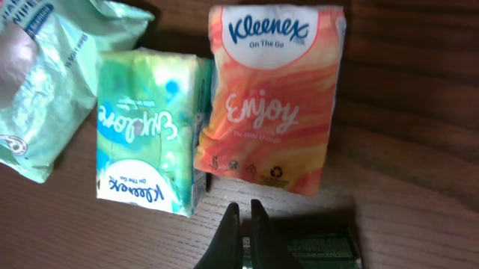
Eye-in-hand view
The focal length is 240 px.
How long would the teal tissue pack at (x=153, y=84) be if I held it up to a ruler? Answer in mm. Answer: 72mm
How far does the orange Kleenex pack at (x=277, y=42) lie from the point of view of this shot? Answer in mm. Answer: 90mm
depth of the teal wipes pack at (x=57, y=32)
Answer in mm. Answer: 110mm
